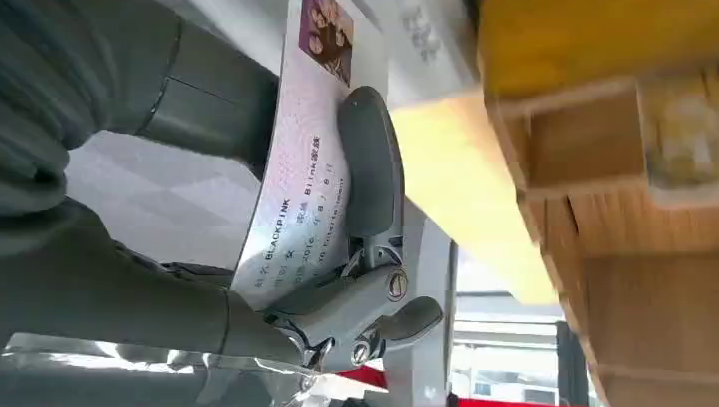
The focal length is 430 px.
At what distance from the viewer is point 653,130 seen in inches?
3.48

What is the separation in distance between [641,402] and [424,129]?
0.563 ft

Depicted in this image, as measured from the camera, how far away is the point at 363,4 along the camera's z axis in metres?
0.143

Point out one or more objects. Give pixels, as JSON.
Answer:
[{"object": "card", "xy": [299, 165]}]

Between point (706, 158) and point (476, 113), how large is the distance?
161mm

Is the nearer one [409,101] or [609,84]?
[609,84]

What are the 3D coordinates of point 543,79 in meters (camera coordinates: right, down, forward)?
(0.050, -0.034, 0.115)

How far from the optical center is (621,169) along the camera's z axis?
0.124m

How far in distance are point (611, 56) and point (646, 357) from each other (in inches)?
5.36

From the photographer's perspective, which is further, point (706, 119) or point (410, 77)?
point (410, 77)

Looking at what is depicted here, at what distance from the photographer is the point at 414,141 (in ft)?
0.872

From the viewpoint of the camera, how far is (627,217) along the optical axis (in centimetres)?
18.6

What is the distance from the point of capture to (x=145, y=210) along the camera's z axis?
2.681 meters

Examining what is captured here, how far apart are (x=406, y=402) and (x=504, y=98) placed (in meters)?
1.137

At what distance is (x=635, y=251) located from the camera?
0.643 ft

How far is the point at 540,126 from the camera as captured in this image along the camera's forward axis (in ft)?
0.474

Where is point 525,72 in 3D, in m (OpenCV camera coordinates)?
(0.047, -0.037, 0.119)

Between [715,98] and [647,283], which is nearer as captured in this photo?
[715,98]
